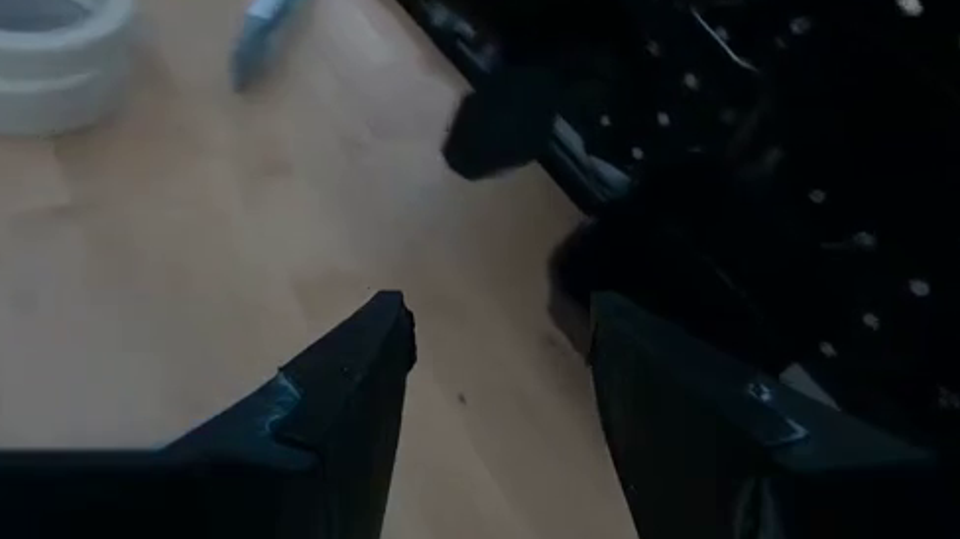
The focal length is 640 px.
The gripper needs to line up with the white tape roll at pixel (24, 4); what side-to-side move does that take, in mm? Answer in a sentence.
The arm's lateral step to align the jaws with the white tape roll at pixel (24, 4) is 277 mm left.
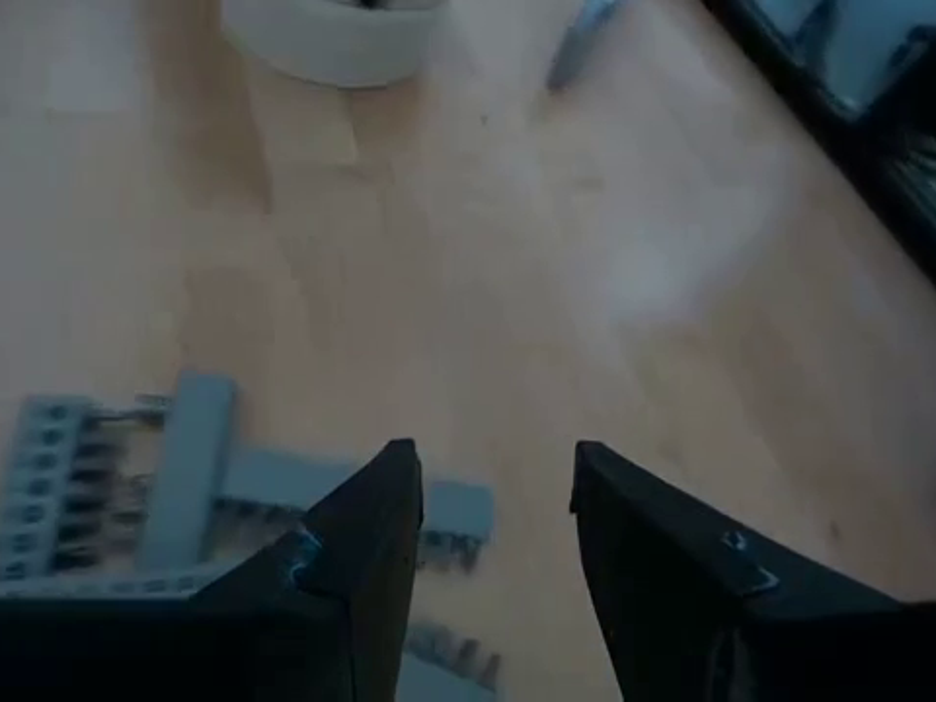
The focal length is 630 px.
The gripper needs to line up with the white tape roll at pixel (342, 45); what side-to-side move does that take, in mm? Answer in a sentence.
The arm's lateral step to align the jaws with the white tape roll at pixel (342, 45) is 55 mm left.
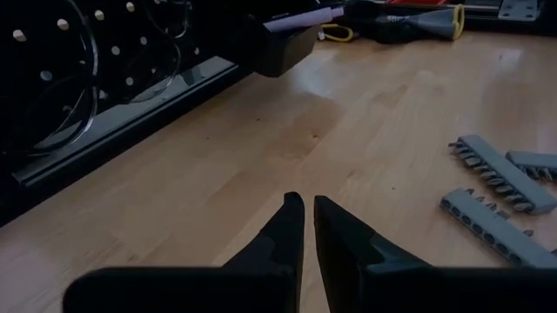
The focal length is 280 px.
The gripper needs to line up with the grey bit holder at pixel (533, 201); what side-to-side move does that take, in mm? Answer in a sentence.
The arm's lateral step to align the jaws with the grey bit holder at pixel (533, 201) is 165 mm right.
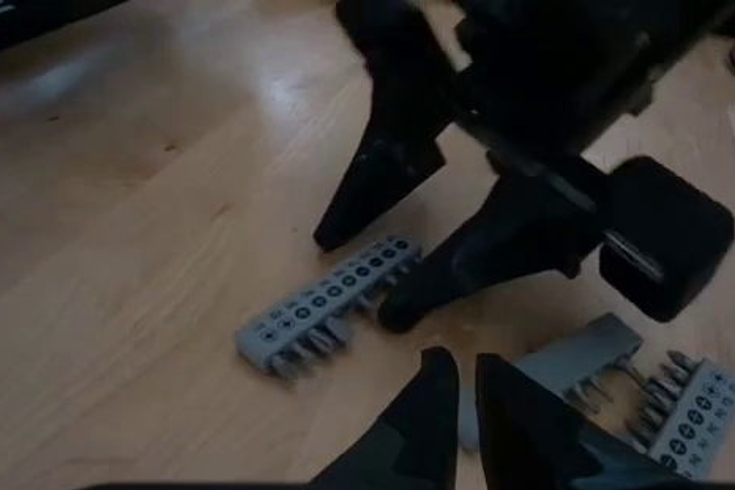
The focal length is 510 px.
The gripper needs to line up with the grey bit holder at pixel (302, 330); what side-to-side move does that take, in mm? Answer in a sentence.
The arm's lateral step to align the jaws with the grey bit holder at pixel (302, 330) is 51 mm left.
